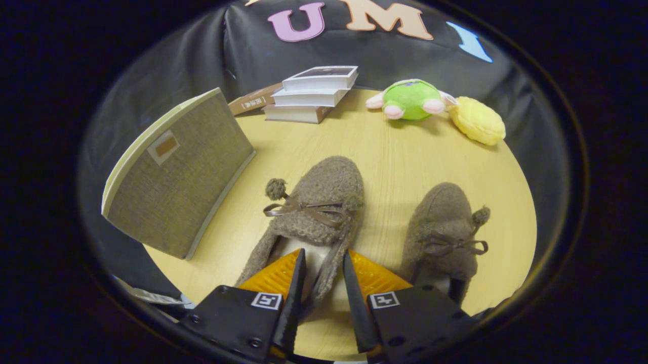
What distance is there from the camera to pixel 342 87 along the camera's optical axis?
1.045 ft

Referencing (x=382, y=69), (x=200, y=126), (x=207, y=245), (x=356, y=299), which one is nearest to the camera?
(x=356, y=299)

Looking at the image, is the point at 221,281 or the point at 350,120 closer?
the point at 221,281

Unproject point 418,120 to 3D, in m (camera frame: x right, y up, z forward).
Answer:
(0.226, 0.193, 0.335)

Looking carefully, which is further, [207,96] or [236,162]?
[236,162]

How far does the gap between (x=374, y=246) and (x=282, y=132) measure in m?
0.325

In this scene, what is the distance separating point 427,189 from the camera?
0.226 m

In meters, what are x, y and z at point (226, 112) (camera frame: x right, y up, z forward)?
(-0.167, 0.143, 0.208)

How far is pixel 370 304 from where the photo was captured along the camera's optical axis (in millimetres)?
61

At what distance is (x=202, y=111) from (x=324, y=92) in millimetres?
259

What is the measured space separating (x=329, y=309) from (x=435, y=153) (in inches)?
13.21

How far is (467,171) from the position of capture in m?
0.235

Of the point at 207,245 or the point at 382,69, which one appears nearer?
the point at 207,245

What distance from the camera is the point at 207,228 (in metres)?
0.216

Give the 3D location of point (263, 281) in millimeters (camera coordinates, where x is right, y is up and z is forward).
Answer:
(-42, -70, 86)

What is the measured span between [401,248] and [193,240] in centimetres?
31.0

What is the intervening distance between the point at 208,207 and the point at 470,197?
1.445ft

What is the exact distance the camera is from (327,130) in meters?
0.341

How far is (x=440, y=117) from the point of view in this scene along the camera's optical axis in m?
0.343

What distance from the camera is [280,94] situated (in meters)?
0.334

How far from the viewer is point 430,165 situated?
10.01 inches

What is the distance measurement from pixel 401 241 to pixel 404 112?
0.980 feet

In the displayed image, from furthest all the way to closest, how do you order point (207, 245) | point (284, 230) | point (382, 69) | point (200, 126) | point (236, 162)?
point (382, 69) > point (236, 162) > point (207, 245) > point (200, 126) > point (284, 230)
